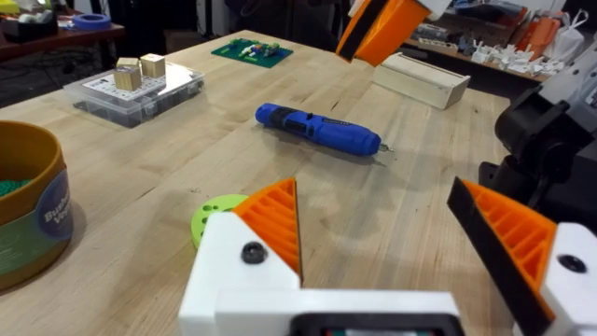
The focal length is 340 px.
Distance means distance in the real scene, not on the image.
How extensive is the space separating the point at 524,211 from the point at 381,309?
89 millimetres

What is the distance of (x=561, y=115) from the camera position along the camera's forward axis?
350 mm

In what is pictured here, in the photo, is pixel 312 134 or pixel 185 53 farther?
pixel 185 53

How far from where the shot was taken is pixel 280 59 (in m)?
0.858

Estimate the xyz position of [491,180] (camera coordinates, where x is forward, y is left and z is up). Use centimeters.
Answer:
(49.7, -28.6, -1.3)

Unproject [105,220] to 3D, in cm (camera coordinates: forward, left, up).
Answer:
(36.6, 20.5, -5.3)

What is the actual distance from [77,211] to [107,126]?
18.7cm

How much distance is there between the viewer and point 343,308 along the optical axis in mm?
85

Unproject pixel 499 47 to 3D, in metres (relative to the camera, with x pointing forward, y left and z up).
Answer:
(1.787, -1.072, 0.654)

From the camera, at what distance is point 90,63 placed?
2426 millimetres

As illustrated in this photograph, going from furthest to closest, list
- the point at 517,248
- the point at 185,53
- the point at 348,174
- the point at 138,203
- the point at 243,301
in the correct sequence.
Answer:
1. the point at 185,53
2. the point at 348,174
3. the point at 138,203
4. the point at 517,248
5. the point at 243,301

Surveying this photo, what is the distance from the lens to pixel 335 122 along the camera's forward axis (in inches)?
20.78

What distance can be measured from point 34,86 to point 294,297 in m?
2.597

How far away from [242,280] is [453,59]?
1.967m

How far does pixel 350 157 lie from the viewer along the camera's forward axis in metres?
0.530

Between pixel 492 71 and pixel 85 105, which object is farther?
pixel 492 71

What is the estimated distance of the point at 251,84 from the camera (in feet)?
2.326

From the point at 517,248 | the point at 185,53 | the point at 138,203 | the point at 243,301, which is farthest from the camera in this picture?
the point at 185,53

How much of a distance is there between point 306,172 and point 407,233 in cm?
15.9

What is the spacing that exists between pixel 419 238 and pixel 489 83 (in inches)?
66.37

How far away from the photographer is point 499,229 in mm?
134

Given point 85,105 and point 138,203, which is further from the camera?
point 85,105

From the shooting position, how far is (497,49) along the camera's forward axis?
1.756 meters
